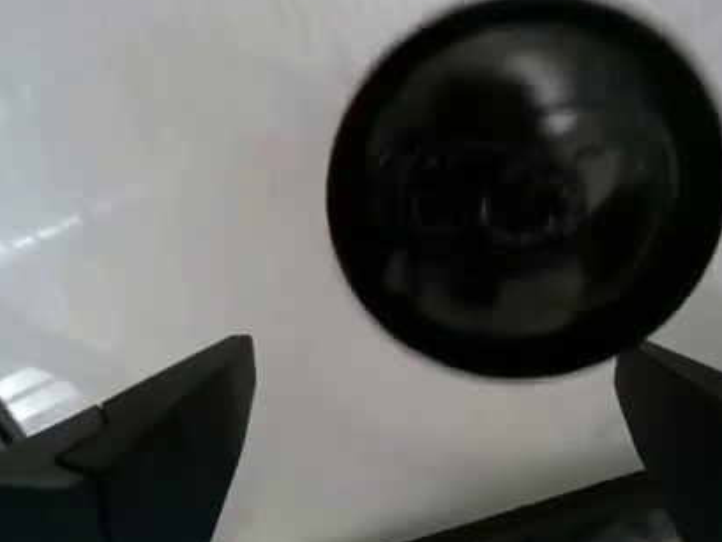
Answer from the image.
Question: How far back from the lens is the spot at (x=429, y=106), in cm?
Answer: 21.2 centimeters

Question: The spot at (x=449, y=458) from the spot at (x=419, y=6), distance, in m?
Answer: 0.193 meters

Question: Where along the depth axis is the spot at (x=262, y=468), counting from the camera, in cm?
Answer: 27.7 centimeters

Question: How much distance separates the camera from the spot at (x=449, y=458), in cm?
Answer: 26.3 centimeters

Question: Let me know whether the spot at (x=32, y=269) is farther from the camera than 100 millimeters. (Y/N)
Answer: Y

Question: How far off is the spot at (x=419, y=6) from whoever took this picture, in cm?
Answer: 20.6 centimeters

